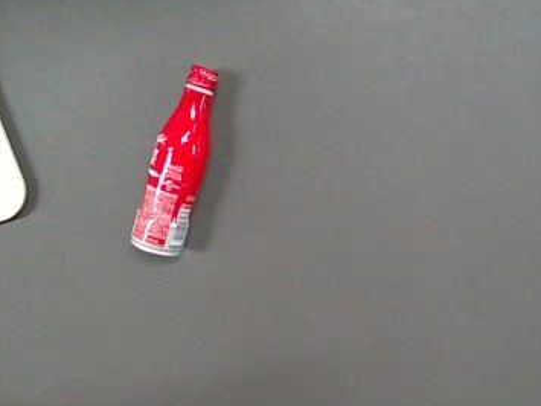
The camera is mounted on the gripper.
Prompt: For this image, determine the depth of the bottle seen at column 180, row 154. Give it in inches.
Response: About 22.5 inches.

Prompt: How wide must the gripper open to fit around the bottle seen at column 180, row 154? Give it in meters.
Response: About 0.053 meters across.

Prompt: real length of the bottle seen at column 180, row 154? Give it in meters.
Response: About 0.188 meters.

